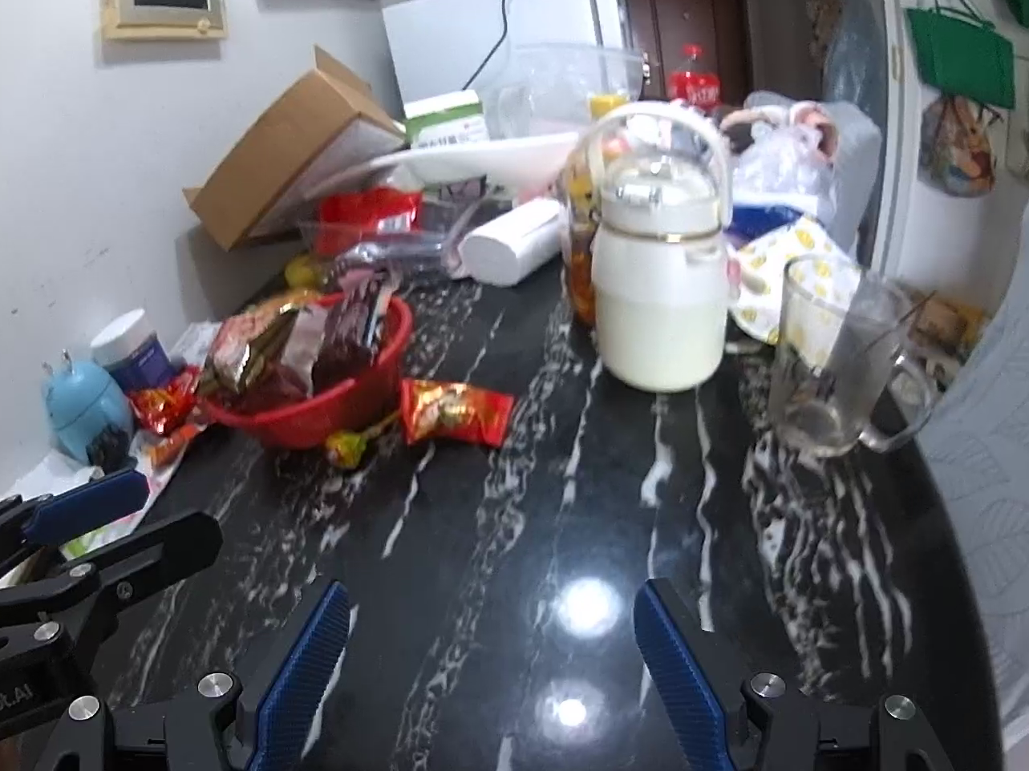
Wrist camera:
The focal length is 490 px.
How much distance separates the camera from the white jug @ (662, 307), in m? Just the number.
0.287

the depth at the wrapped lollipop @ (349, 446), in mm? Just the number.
325

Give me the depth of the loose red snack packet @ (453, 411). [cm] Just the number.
33.0

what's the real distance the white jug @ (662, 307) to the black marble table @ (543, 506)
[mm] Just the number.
145

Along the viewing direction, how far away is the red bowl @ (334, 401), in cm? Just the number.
31.2

